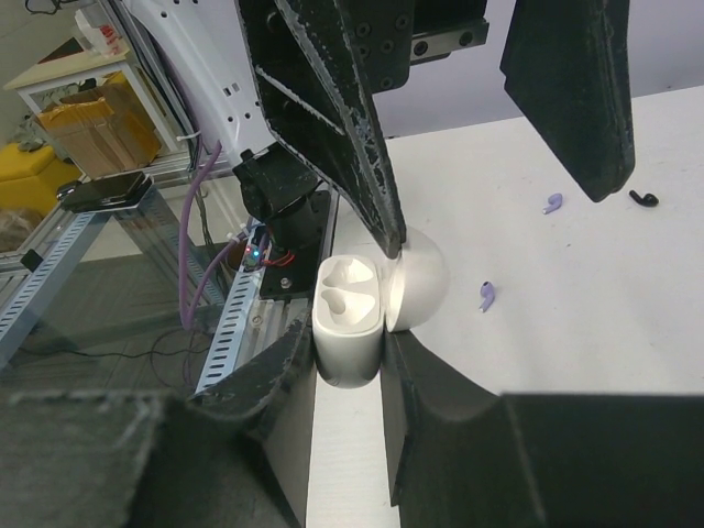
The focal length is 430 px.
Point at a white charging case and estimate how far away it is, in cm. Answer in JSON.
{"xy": [350, 308], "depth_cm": 12.3}
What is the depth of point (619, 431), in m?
0.032
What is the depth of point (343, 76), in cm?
11.0
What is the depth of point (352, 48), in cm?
10.9
